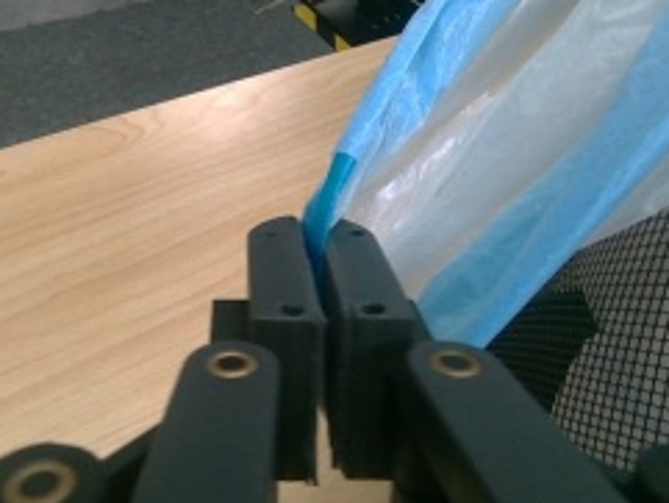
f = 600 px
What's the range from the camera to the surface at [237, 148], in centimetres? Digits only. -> 34.9
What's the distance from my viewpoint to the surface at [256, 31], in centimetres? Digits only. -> 144.9
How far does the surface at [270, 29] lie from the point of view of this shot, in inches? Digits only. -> 57.9
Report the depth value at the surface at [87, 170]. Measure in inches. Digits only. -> 12.1
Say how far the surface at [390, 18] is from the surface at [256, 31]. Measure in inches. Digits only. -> 14.2
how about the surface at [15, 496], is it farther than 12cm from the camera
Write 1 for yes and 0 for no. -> 0
